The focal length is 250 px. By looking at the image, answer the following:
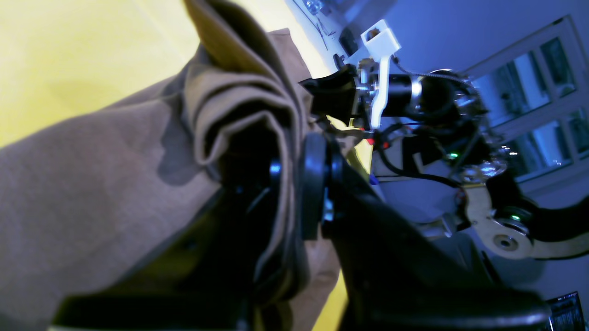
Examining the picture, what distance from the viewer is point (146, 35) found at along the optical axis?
0.181 metres

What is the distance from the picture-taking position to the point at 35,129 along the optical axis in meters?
0.107

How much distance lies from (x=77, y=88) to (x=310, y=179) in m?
0.132

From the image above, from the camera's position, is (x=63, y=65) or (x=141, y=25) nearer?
(x=63, y=65)

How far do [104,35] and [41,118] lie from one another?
0.074 metres

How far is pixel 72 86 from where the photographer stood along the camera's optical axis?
0.413 feet

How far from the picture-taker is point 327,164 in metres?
0.098

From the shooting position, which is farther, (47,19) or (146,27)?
(146,27)

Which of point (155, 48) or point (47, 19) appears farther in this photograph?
point (155, 48)

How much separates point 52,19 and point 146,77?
1.98 inches

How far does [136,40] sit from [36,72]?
7.2 centimetres

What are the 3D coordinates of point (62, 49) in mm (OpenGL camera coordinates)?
(-125, 62, -129)

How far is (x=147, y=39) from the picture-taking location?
0.180m

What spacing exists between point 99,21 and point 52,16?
0.025 metres

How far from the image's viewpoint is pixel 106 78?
0.468 ft

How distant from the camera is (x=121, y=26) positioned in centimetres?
16.6

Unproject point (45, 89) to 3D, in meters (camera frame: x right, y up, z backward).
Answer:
(-0.120, 0.037, -0.116)

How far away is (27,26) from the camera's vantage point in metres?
0.120

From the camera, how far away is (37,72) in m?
0.115

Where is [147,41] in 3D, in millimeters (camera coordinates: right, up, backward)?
(-110, 91, -179)

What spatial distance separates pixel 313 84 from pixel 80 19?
24.8cm
